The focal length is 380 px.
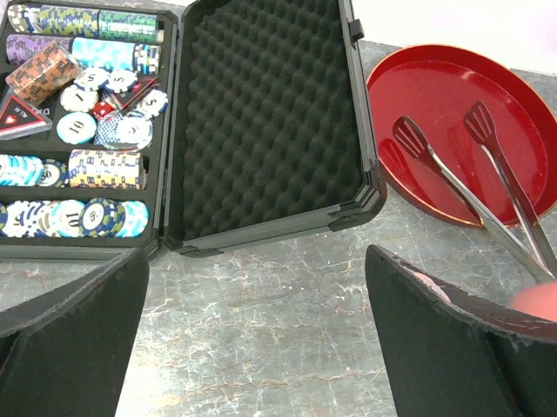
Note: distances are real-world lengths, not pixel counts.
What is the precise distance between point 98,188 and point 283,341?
0.248 meters

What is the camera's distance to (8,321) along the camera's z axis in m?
0.076

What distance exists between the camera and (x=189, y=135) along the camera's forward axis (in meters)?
0.418

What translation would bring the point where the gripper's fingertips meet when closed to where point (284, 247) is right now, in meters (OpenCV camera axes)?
(0.015, 0.026, 0.292)

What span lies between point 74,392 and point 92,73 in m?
0.419

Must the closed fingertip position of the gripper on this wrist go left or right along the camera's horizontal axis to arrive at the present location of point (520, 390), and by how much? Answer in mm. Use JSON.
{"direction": "right", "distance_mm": 49}

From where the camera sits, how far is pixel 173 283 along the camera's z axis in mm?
402

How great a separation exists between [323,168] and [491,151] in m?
0.315

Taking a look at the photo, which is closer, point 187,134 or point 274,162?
point 274,162

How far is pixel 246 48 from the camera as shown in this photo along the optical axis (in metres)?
0.430

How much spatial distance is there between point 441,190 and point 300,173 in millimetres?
257

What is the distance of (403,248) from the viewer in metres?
0.467

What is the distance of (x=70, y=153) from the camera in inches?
14.27

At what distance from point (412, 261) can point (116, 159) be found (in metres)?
0.356

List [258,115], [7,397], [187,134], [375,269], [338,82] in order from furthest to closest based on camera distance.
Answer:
[187,134], [258,115], [338,82], [375,269], [7,397]

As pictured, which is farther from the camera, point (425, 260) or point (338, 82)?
point (425, 260)

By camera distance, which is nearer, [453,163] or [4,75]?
[4,75]

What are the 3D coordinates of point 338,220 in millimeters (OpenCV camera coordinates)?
(46, 9, 297)

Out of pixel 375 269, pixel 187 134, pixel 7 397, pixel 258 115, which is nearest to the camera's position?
pixel 7 397

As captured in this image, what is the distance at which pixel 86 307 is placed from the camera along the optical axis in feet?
0.304

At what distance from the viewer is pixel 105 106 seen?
40.8cm

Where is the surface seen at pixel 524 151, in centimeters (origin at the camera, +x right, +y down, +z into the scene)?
(35.8, -8.3, 56.2)

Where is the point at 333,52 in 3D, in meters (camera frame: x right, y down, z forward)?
(0.051, -0.147, 0.355)

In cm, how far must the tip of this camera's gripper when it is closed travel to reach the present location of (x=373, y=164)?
17.1

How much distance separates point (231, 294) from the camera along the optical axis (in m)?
0.408

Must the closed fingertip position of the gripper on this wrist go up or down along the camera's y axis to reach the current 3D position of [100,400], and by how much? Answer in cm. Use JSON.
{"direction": "down", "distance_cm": 3.4}

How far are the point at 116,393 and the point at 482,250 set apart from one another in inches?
19.07
